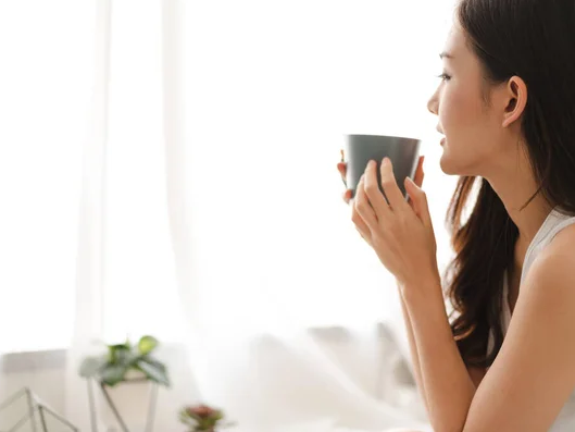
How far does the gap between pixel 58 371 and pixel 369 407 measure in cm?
88

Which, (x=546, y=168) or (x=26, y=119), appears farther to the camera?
(x=26, y=119)

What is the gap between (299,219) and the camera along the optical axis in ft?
7.82

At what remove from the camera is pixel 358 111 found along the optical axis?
2.41 m

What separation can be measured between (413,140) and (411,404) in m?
1.45

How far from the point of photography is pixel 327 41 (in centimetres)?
239

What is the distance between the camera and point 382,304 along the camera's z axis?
8.04 feet

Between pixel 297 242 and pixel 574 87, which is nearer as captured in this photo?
pixel 574 87

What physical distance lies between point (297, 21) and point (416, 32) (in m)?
0.37

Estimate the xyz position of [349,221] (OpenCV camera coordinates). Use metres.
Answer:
(0.18, 0.02, 2.42)

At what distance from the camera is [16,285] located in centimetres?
214

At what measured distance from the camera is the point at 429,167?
2.51 m

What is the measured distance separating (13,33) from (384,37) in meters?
1.03

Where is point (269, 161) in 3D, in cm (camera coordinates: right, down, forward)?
(-5, -15, 235)

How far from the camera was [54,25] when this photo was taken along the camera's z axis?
7.04ft

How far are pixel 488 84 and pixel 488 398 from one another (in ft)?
1.38

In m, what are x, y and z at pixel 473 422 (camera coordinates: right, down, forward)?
(0.24, 0.27, 1.08)

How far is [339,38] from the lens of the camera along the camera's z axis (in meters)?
2.39

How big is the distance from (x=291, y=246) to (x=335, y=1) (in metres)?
0.71

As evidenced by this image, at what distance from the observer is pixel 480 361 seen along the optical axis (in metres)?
1.38
